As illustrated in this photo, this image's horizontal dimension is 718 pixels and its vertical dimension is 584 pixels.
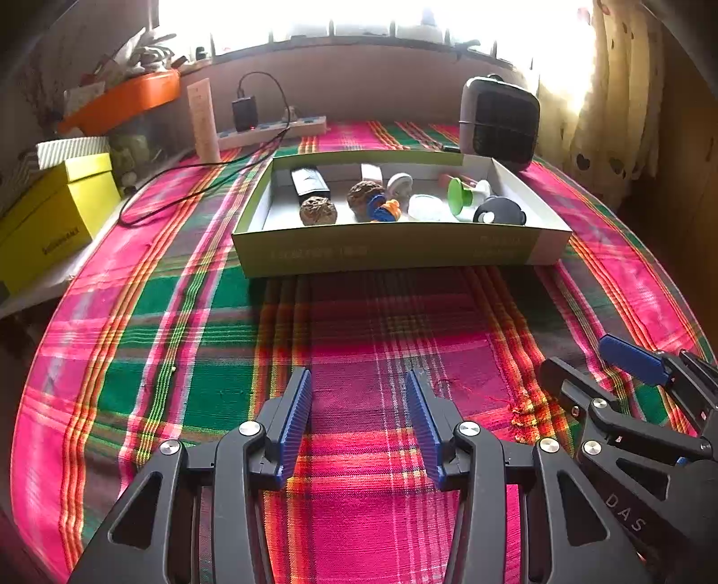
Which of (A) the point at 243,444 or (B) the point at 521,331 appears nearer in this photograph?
(A) the point at 243,444

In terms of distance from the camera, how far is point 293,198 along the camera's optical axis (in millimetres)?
241

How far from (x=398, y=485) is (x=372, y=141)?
1.447ft

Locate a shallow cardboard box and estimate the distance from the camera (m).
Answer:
(395, 252), 0.163 m

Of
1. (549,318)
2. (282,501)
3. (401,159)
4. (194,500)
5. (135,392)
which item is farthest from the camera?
(401,159)

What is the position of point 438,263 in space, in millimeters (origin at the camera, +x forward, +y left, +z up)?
(172, -51, 27)

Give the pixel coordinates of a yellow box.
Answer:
(50,220)

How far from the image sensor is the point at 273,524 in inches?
3.20

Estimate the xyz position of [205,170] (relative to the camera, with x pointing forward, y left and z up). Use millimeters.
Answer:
(331, 228, 200)

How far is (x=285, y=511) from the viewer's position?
8.6 cm

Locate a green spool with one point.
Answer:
[458, 198]

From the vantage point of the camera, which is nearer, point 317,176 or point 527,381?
point 527,381

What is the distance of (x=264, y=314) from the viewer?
0.504 ft

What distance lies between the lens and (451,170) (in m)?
0.259

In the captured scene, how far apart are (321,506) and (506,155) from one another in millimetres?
421

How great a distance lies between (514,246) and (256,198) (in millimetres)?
191

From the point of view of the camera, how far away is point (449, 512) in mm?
84

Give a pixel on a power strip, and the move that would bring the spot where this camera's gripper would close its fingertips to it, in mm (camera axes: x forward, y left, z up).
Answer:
[274,130], offset (269, 148, 340)

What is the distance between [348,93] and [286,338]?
60.1 cm

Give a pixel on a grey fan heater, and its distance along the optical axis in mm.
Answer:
[501, 121], 272 mm

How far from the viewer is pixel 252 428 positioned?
75 millimetres

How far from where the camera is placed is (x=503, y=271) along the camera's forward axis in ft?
0.583
